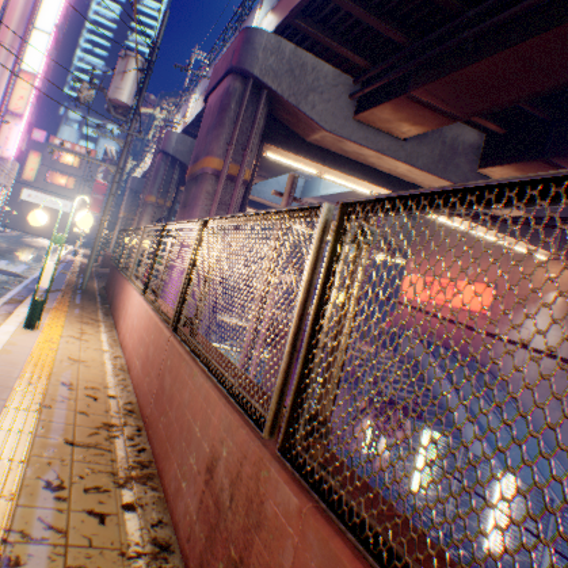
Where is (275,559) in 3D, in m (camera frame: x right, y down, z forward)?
(-0.05, 1.13, 1.96)

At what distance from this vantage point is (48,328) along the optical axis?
24.1ft

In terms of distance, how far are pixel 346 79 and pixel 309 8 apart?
274 centimetres

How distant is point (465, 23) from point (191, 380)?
1071 centimetres

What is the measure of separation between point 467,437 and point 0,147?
34.4 metres

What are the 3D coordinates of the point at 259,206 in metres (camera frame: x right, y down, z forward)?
(-1.79, -5.42, 29.43)

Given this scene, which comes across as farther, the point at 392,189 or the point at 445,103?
the point at 392,189

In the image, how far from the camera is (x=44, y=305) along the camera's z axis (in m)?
6.97

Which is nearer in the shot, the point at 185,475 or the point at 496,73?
the point at 185,475

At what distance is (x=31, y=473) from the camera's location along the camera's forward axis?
125 inches

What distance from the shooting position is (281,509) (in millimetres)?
2010

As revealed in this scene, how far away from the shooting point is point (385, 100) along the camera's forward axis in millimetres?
12700

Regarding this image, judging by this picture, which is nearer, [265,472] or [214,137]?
[265,472]

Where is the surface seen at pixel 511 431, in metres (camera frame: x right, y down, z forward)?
(0.53, 0.34, 1.17)

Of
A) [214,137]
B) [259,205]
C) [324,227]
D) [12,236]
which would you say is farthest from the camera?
[12,236]

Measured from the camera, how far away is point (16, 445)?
343 centimetres

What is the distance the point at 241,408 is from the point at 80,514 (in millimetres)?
1498

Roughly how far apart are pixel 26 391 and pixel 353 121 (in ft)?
41.6

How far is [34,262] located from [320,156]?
1434cm

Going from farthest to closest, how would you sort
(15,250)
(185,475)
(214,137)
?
(15,250), (214,137), (185,475)

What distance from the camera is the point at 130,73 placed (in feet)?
41.4

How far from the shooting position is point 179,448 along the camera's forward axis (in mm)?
3395

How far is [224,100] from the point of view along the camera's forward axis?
13.0 meters
